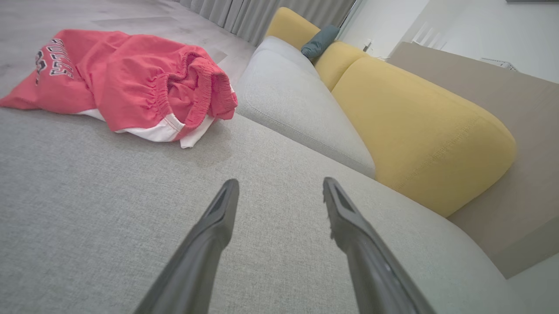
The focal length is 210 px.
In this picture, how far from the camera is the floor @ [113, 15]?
Looks like 1476 millimetres.

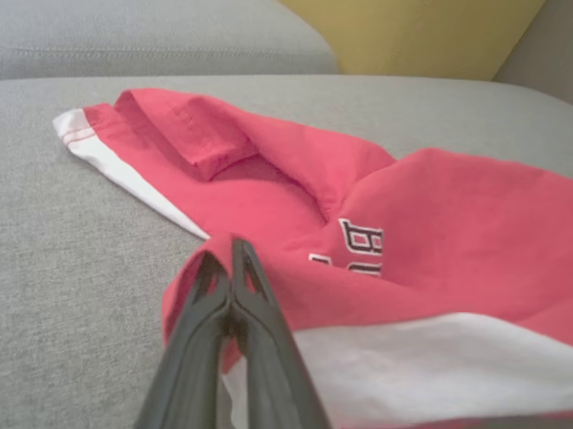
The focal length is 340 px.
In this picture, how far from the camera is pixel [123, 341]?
Looks like 118 millimetres.

